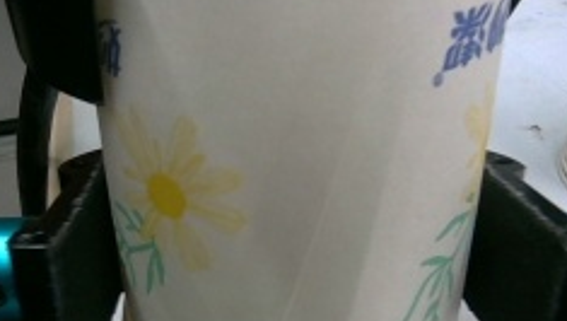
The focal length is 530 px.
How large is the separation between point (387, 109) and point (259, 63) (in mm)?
17

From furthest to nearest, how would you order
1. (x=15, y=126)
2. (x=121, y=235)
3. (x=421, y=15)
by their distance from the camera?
(x=15, y=126) → (x=121, y=235) → (x=421, y=15)

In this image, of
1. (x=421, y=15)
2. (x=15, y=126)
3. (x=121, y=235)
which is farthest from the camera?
(x=15, y=126)

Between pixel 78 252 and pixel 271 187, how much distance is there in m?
0.035

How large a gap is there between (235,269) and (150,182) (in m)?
0.017

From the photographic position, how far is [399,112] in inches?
2.64

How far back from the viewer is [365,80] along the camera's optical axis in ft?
0.210

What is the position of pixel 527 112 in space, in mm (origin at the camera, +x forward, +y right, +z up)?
(322, 142, 27)

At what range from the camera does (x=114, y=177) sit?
7.9cm

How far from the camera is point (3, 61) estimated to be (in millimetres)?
1753

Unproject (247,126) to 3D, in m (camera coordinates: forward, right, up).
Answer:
(0.066, -0.005, 0.004)

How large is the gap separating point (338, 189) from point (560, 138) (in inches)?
10.78

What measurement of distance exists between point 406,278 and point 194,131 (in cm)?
3.8

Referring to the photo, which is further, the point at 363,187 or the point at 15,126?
the point at 15,126

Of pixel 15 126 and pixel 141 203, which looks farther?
pixel 15 126

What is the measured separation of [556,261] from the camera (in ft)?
0.267

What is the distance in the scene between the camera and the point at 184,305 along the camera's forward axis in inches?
3.09

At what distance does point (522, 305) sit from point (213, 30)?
0.067 meters

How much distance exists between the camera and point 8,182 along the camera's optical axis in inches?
50.43

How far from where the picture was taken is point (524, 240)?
8.8cm

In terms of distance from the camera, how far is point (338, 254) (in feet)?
0.238

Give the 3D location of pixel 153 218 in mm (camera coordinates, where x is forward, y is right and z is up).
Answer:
(76, -19, -9)
